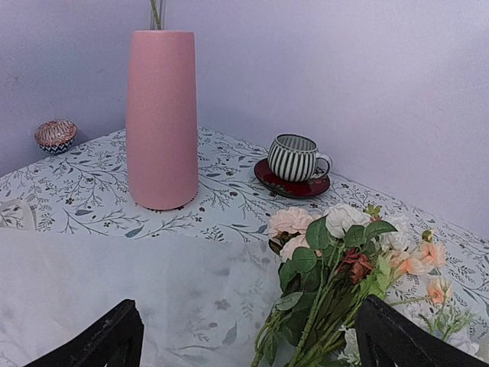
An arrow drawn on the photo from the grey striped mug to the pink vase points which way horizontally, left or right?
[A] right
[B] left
[B] left
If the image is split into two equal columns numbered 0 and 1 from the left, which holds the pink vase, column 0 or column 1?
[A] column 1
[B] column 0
[B] column 0
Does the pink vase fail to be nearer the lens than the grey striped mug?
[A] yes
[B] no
[B] no
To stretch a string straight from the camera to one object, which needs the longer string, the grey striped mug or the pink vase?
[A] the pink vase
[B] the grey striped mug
[B] the grey striped mug
